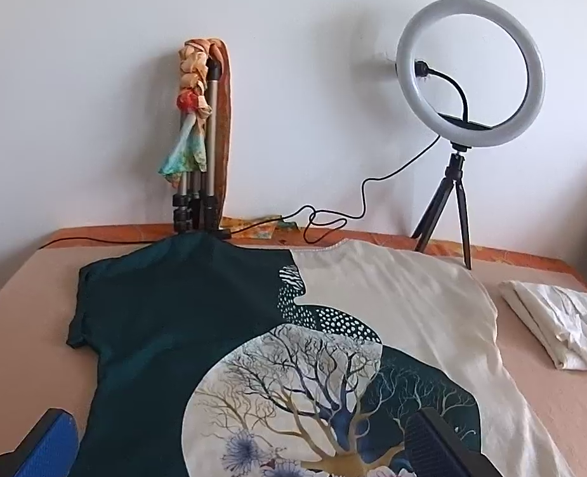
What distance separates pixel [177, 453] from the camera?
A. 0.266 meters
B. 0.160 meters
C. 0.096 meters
A.
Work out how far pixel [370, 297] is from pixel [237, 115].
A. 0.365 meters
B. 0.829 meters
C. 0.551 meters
A.
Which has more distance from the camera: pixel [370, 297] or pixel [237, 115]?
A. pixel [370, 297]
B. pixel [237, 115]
B.
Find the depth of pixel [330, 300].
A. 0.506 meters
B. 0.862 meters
A.
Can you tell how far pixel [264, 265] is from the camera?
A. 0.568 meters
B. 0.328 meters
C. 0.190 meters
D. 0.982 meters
A.
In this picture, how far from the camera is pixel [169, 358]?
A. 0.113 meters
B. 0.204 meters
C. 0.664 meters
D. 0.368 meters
D.
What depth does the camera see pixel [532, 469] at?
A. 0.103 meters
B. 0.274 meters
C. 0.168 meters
B.
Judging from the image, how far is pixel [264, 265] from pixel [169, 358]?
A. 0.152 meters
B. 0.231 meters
B.
